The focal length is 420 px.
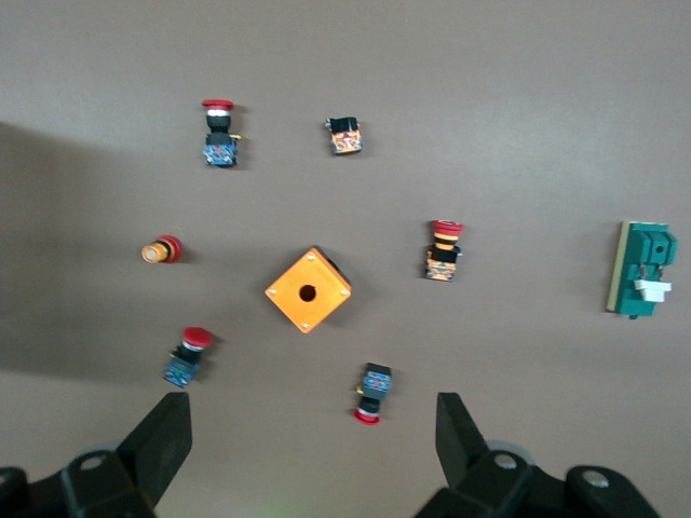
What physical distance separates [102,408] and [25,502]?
0.61 m

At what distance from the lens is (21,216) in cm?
56.1

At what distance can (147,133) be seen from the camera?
537mm

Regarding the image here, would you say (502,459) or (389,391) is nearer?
(502,459)

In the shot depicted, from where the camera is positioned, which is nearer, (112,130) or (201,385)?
(112,130)

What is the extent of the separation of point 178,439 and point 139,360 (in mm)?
522

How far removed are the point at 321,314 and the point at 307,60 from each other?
0.31 meters

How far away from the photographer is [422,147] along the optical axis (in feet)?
1.74

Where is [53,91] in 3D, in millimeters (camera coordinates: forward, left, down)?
(530, 377, -221)

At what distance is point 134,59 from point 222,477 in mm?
595

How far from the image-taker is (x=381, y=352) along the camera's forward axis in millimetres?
584

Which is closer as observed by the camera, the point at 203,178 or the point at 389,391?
the point at 203,178

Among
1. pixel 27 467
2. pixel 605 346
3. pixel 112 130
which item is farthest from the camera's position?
pixel 27 467

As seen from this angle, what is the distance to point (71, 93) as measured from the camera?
53.0cm

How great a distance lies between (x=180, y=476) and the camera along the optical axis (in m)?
0.63

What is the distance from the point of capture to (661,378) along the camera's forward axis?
58.1 cm

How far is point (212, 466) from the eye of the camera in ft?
2.06

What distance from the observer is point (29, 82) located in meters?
0.53

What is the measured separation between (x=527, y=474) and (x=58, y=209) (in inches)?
25.28

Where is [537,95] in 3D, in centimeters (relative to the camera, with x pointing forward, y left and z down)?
(51.6, -23.4, -20.9)

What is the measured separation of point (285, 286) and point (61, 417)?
42.1cm

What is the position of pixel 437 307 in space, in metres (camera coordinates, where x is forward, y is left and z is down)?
(0.570, -0.121, 0.059)

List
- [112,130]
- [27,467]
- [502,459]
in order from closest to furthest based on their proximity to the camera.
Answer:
[502,459] → [112,130] → [27,467]
